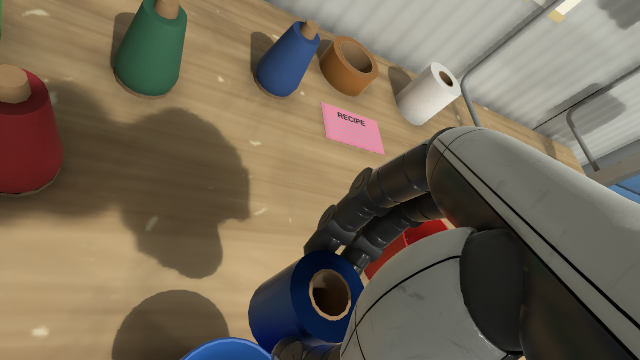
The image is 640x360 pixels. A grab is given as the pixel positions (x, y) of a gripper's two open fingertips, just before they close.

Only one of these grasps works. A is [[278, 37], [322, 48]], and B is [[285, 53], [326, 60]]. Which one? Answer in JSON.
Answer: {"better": "A", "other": "slips"}

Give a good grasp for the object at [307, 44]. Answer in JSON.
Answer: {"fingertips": [[279, 28], [319, 60]]}

